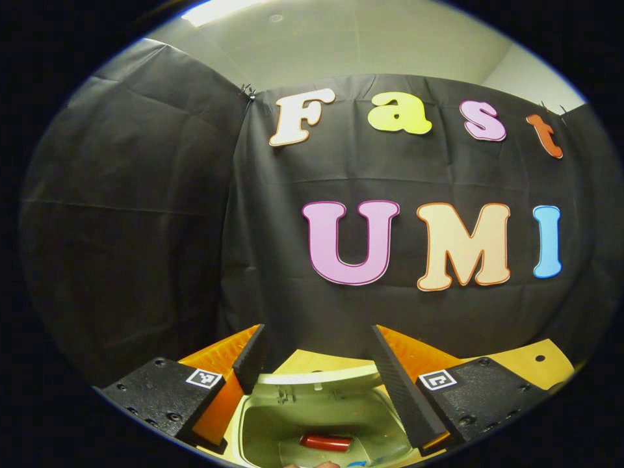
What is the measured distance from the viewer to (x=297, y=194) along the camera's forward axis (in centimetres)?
70.5

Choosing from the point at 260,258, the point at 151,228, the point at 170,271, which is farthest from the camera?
the point at 260,258

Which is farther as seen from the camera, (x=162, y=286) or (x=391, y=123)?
(x=391, y=123)

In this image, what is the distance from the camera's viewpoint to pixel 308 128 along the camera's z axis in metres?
0.704

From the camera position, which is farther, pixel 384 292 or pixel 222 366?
pixel 384 292

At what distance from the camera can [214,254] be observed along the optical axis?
2.351 ft

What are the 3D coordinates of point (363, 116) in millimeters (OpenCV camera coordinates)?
(183, -499, 635)

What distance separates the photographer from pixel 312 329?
0.711 m

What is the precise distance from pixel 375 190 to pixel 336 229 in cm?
18.7

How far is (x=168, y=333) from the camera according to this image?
0.447 metres

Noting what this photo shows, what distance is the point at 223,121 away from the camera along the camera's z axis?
2.181 feet

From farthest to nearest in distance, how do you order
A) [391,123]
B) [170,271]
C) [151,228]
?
[391,123] → [170,271] → [151,228]

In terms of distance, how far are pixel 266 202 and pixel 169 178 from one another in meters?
0.371

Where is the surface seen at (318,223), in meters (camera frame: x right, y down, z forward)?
(0.020, -0.040, 0.670)

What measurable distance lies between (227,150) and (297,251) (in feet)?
1.776

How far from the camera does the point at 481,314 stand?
48.3cm

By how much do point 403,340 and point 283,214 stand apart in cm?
65.6

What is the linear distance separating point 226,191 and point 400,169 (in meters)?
0.651

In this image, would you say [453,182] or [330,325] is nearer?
[453,182]

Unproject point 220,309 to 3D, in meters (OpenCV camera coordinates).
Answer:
(-0.380, 0.344, 0.730)

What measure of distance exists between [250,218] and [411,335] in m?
0.780

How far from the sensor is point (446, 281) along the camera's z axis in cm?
53.0

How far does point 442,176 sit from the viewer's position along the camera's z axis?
1.767 ft
